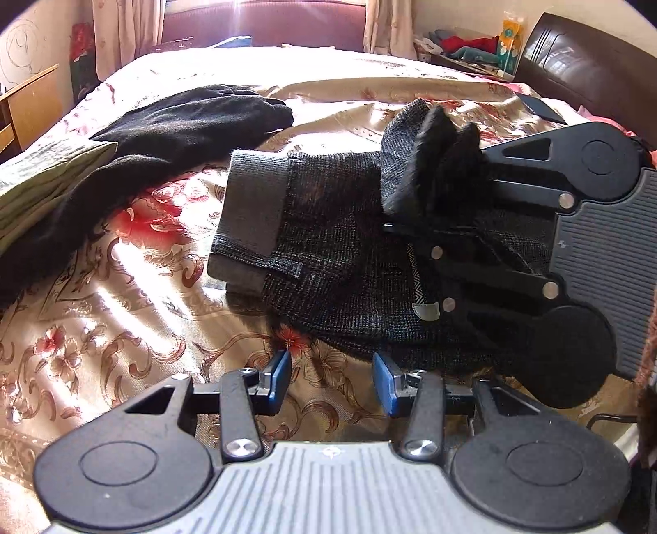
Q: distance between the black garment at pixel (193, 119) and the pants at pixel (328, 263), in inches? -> My estimate is 9.0 inches.
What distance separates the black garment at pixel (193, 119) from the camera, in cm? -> The camera is 26.5 centimeters from the black garment at pixel (193, 119).
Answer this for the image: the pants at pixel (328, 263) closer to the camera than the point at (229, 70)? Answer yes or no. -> Yes
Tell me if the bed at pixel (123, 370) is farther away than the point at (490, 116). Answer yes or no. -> No
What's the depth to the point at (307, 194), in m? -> Roughly 0.195 meters from the viewpoint.
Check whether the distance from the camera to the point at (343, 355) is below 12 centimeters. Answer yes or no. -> No
